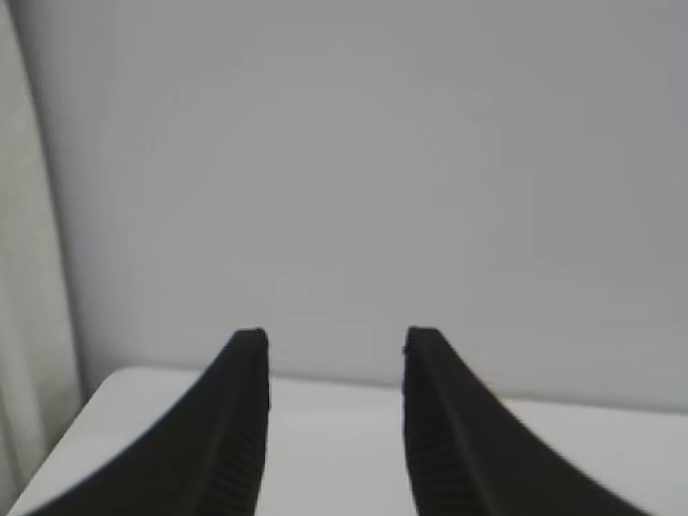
Please compute the straight-line distance between the spot at 300,312 and the spot at 564,499. Report lengths in centimeters. Number only.
58.9
between the spot at 564,499 and the spot at 300,312 which is further from camera
spot at 300,312
I'd like the distance from the camera to the spot at 625,223. Report lengths in centimeters. Number only.
58.4
Give me the depth of the spot at 461,228. Report lengths in centimeters. Number only.
60.3
What depth does the camera see the spot at 594,248 at (centimeters)? Number only.
59.7
What's the camera depth reading for the spot at 301,19 (centimeters)? Number only.
53.9
